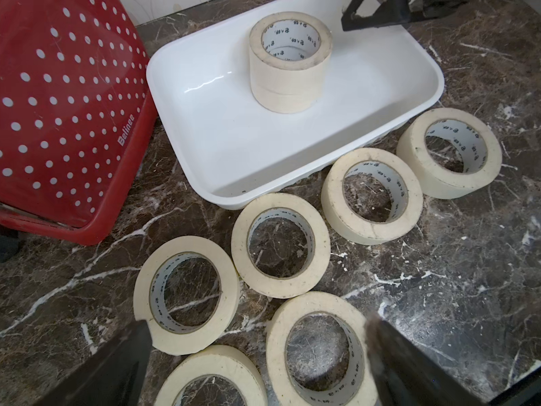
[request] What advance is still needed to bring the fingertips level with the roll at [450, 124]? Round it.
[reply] About 0.27 m
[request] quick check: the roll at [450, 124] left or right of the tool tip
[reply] Right
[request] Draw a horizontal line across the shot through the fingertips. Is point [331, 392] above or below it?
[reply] Below
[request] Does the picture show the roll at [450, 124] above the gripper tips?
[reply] Yes
